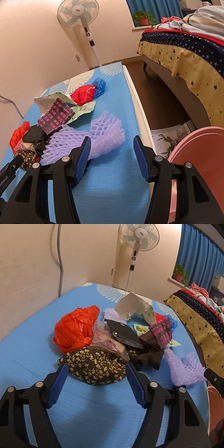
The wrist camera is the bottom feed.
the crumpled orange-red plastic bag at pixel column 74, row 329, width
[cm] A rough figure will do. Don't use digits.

Eight centimetres.

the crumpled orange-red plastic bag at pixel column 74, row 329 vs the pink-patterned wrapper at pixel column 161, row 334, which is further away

The pink-patterned wrapper.

